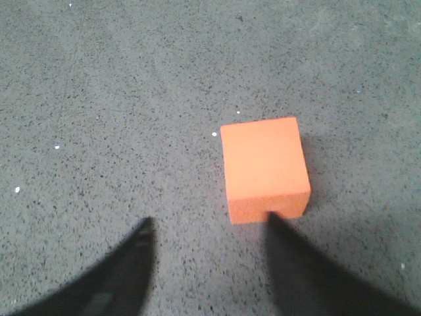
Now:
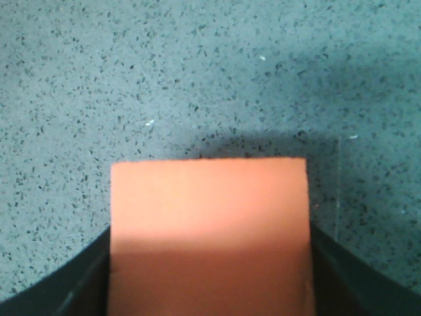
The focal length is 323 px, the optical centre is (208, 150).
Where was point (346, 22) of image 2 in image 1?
[63, 105]
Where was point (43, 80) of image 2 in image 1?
out of view
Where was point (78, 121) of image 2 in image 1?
out of view
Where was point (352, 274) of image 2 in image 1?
on the gripper
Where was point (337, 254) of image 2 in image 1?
on the gripper
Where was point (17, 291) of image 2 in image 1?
out of view
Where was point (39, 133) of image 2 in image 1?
out of view
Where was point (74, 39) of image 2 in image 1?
out of view
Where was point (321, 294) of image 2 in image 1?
on the gripper
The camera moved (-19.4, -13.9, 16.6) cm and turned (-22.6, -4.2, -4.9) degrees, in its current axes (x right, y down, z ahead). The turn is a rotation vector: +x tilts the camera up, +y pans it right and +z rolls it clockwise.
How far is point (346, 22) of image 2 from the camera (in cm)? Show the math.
Match in image 1: (63, 105)
Lens distortion: small
Corrected for the turn = (63, 105) rotated by (22.6, 4.2, 4.9) degrees = (82, -50)
Disparity in x = 82 - 346 = -264 px
Pixels from centre = 82 - 208 = -126 px
Depth = (focal length * move right - pixels from centre * move ahead) / disparity = (323 * (-19.4) - (-126) * 16.6) / (-264) = (-6266.2 - (-2091.6)) / (-264) = -4174.6 / (-264) = 15.8 cm
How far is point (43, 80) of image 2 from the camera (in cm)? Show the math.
Match in image 1: out of view, so can't triangulate
Depth ~ 18.2 cm
